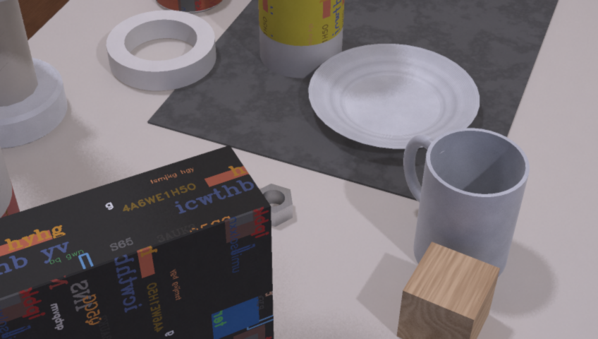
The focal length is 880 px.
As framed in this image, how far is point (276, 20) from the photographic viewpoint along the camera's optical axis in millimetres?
872

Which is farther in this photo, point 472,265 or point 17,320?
point 472,265

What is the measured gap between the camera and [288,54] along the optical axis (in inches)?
35.15

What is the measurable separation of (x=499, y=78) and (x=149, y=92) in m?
0.36

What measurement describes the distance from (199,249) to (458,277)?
23.8 cm

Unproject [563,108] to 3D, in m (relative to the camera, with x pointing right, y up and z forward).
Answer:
(0.265, 0.061, 0.880)

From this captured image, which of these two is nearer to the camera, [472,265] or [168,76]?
[472,265]

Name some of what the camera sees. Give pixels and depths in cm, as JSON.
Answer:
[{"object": "cube", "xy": [446, 296], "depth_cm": 63.2}]

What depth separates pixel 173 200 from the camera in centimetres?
49.0

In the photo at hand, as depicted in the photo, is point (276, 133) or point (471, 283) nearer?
point (471, 283)

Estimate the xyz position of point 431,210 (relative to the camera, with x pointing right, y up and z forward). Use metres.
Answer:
(0.102, -0.031, 0.675)

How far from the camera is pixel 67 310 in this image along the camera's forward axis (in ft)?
1.53

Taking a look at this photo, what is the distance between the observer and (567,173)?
80.9 cm

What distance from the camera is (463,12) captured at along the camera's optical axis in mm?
1004

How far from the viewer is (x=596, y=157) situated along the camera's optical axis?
825 millimetres

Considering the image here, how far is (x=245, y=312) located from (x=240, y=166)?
9.4 centimetres

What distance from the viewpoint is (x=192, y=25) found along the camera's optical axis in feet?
3.08

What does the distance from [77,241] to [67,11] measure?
0.60 meters
